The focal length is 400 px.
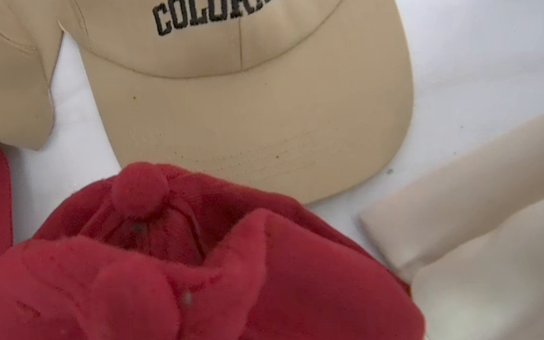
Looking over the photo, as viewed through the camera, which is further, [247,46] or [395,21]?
[395,21]

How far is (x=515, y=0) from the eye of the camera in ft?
0.845

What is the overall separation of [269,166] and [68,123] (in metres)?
0.123

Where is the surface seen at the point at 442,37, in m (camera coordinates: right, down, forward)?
(0.084, -0.065, 0.250)

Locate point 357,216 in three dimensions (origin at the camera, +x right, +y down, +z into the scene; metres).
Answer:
(0.039, 0.022, 0.224)

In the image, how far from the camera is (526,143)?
0.192 metres

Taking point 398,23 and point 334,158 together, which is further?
point 398,23

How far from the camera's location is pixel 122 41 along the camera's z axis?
204 millimetres

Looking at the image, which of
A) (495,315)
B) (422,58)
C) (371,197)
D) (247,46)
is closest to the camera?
(495,315)

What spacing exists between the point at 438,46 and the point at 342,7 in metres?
0.054

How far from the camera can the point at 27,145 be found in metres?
0.201

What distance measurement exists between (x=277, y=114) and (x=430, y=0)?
10.5cm

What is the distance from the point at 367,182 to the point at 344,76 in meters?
0.052

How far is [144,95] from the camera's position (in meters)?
0.218

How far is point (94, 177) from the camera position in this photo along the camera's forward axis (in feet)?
0.715

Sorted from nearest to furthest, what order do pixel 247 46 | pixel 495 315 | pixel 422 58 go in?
pixel 495 315 → pixel 247 46 → pixel 422 58

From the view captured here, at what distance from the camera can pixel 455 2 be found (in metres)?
0.255

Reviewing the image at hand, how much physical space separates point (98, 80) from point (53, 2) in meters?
0.055

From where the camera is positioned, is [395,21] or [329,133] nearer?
[329,133]

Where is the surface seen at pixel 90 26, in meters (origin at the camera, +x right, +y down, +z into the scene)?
(-0.100, -0.075, 0.207)

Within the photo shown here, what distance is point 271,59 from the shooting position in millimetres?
219

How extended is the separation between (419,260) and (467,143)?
66mm

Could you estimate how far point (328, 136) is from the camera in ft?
0.722
